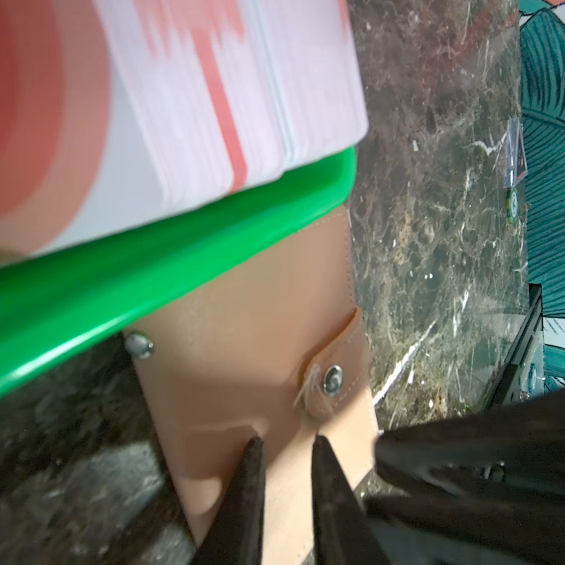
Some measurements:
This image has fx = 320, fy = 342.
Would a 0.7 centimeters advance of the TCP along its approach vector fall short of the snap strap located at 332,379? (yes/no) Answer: yes
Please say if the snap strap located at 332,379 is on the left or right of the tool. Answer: Right, I think.
